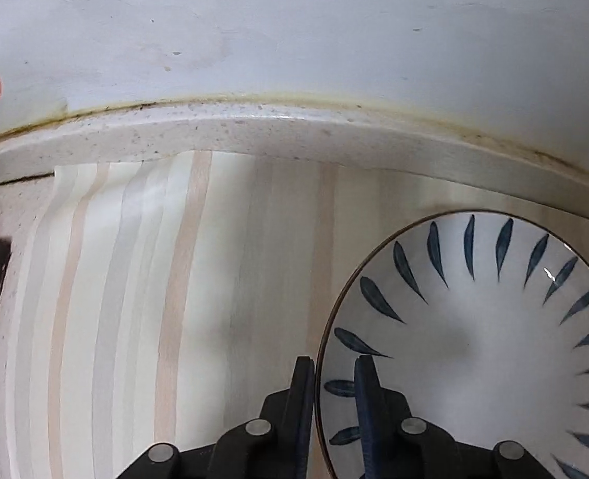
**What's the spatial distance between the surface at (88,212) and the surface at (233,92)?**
Approximately 0.134 meters.

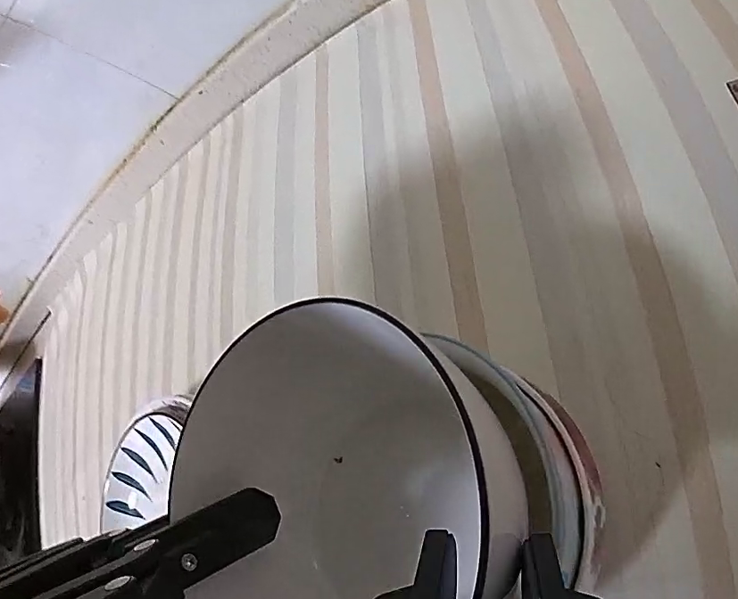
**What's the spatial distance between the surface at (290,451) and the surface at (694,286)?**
Approximately 0.157 meters.

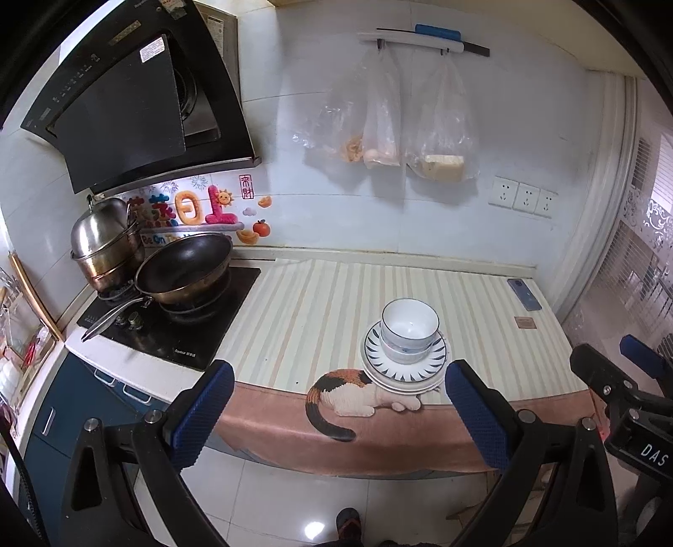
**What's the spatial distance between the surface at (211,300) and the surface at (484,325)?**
Approximately 0.730 meters.

